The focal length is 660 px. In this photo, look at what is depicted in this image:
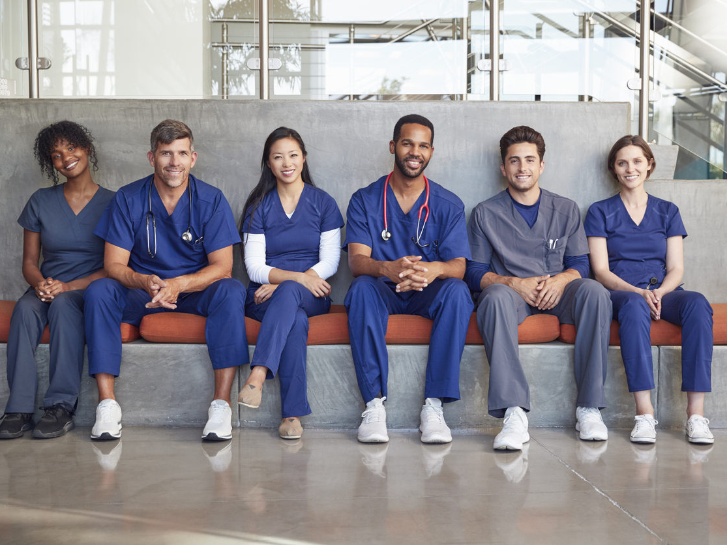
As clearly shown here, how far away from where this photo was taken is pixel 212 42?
360 cm

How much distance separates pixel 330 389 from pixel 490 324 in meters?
0.68

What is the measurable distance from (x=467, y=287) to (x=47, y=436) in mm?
1677

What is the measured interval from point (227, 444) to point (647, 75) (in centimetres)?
299

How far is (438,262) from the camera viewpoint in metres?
2.69

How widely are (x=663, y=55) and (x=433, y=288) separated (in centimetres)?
219

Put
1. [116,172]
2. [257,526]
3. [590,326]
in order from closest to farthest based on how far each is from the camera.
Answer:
[257,526] → [590,326] → [116,172]

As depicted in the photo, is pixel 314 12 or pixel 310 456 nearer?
pixel 310 456

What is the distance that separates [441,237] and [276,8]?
172 centimetres

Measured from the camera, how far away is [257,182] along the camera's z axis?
3.34 metres

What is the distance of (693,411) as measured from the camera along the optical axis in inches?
95.4

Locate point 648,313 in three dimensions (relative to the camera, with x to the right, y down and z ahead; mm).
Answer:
(1102, 160, 2520)

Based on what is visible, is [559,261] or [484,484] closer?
[484,484]

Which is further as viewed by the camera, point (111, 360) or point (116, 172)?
point (116, 172)

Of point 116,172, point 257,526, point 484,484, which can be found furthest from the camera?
point 116,172

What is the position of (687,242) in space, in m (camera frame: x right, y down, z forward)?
(1.64, -0.15, 3.29)

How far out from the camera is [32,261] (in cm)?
303

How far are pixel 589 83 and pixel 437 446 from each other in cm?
239

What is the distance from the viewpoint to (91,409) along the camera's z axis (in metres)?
2.63

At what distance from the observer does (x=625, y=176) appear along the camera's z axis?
9.76 feet

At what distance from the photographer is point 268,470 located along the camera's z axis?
203 cm

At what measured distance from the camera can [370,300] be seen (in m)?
2.49

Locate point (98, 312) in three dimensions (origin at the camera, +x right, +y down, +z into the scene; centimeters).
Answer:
(-100, 15, 251)
